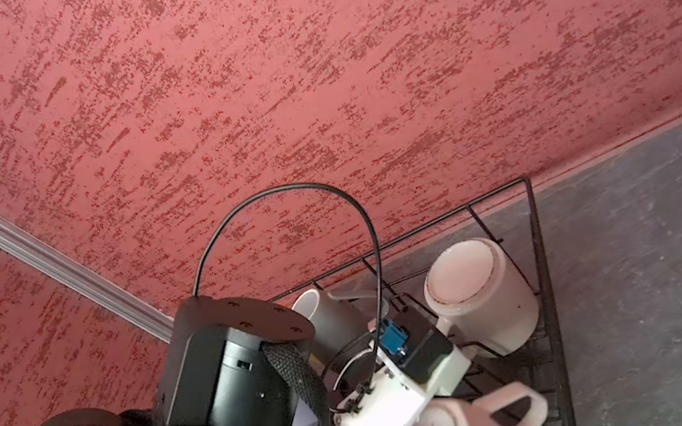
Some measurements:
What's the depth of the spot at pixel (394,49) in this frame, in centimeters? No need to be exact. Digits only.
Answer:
50
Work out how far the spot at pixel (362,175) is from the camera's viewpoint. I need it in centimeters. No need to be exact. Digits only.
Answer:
61
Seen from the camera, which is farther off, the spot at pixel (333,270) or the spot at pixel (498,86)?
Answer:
spot at pixel (333,270)
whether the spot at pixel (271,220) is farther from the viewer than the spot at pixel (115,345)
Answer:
no
